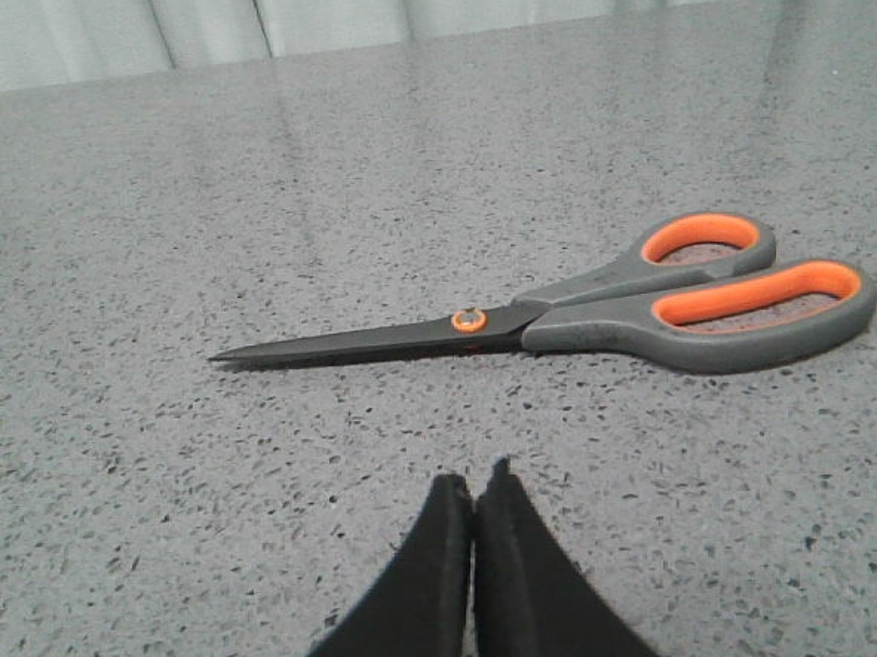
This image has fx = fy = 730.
Ignoring left-right and up-down, how far ahead of the fingers along the gripper's pointing direction is the scissors at [641, 304]? (Unit: cm) Leave out the unit. -> 11.0
With respect to the gripper, is the scissors at [641, 304] located on the left or on the right? -> right
